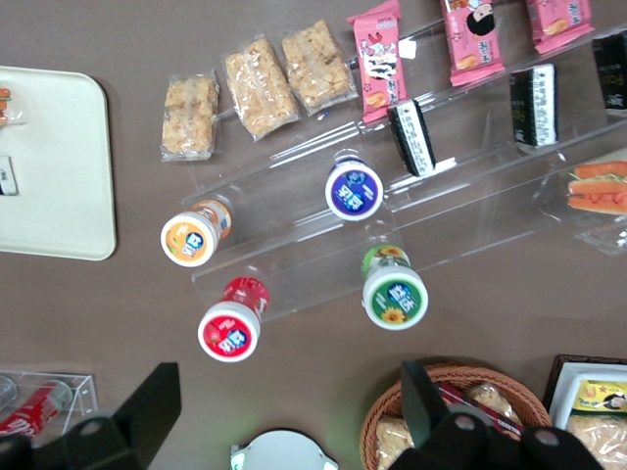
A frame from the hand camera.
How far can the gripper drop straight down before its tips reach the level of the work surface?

The tips are 39.5 centimetres up.

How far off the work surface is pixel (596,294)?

Its height is 0.0 centimetres.

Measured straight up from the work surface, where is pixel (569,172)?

Its height is 15.0 centimetres.

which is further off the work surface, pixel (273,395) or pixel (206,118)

It's pixel (206,118).

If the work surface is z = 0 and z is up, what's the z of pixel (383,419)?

It's 3.7 centimetres up.

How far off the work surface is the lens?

The camera is at 52.8 centimetres.

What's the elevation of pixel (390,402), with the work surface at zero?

Its height is 4.7 centimetres.

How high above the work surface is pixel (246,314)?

Its height is 22.5 centimetres.

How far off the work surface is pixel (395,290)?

It's 23.0 centimetres up.

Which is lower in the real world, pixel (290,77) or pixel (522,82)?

It's pixel (290,77).

